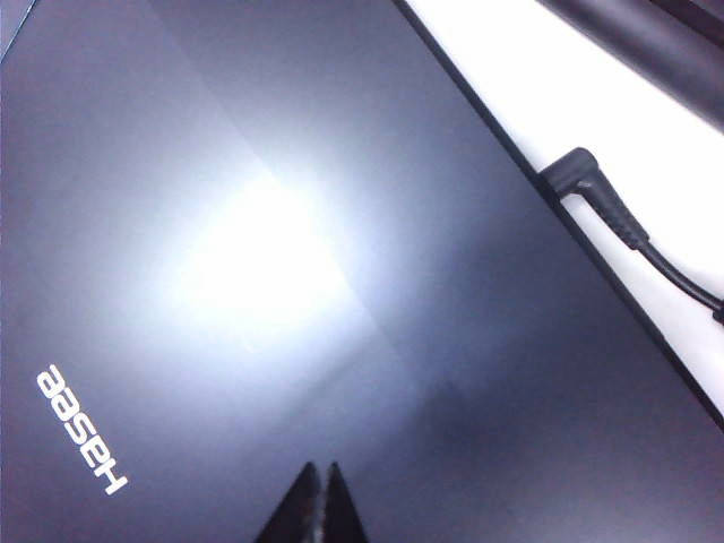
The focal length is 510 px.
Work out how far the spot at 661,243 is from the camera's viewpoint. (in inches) 6.7 in
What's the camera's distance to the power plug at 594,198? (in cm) 16.8 cm
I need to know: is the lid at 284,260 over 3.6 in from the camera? yes
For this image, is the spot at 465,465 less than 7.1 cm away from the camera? no
